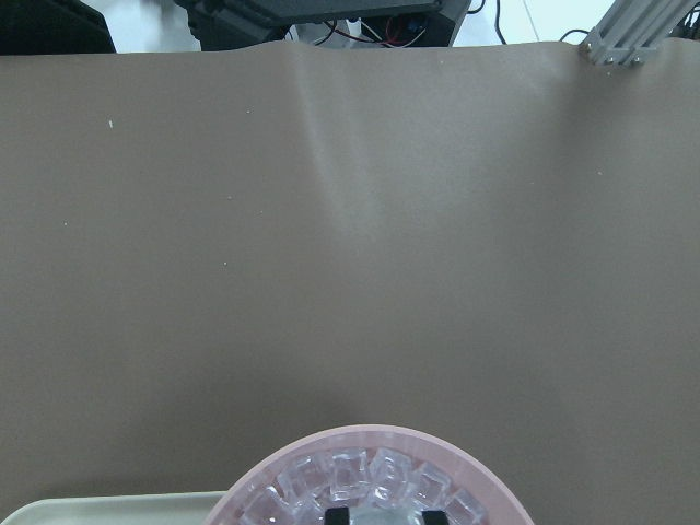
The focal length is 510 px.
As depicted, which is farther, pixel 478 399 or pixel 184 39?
pixel 184 39

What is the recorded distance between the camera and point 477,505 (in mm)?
289

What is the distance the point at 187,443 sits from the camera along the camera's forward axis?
34.7 cm

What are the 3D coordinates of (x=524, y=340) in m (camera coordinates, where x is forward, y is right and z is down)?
(0.411, 0.140, 0.061)

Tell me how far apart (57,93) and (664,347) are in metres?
0.55

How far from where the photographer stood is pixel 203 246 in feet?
1.31

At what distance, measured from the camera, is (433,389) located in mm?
386

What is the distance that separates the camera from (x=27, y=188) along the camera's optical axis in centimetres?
39.3

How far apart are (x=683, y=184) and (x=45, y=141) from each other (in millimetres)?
576

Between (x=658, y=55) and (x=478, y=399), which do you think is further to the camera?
(x=658, y=55)

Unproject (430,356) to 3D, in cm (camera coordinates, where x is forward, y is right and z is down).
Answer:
(39.5, 6.2, 7.0)

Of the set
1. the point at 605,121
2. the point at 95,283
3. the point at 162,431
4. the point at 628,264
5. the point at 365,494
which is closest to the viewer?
the point at 365,494

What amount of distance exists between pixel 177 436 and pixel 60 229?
0.595 feet

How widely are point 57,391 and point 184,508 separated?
118mm

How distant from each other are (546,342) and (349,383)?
165 millimetres

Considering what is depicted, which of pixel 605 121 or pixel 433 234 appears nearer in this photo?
pixel 433 234

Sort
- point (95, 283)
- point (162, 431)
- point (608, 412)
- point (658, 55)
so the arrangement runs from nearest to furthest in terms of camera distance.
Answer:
point (162, 431) → point (95, 283) → point (608, 412) → point (658, 55)

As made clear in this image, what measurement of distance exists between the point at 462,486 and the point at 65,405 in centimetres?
26.4

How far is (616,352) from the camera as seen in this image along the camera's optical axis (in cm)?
41.9

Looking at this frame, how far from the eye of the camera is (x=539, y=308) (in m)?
0.42

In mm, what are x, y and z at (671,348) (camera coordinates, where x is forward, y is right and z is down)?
(428, 270, 70)

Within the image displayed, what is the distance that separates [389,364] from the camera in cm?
38.7

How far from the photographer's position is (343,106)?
46.5cm
